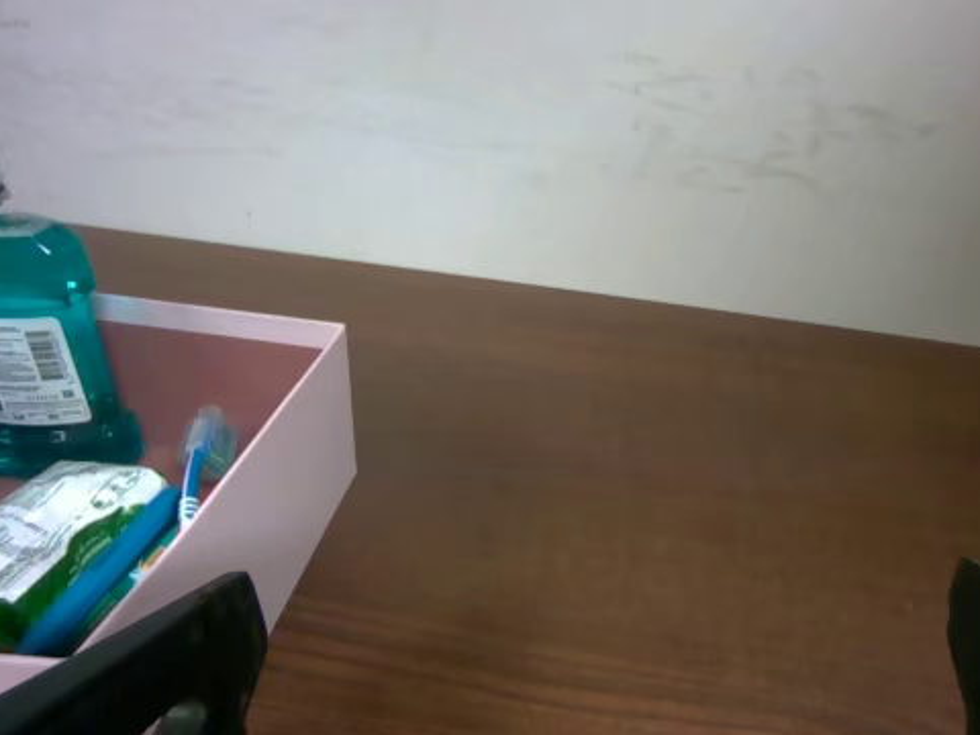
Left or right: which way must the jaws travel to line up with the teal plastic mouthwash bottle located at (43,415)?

Left

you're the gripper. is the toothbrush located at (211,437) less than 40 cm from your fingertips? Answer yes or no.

Yes

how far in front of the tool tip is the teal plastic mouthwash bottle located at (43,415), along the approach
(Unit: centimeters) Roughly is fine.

20 cm

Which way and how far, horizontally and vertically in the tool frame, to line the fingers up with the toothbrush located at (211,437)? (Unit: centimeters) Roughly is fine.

18 cm left / 9 cm down

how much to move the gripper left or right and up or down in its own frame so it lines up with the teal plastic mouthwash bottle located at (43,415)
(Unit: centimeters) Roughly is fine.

26 cm left / 8 cm down

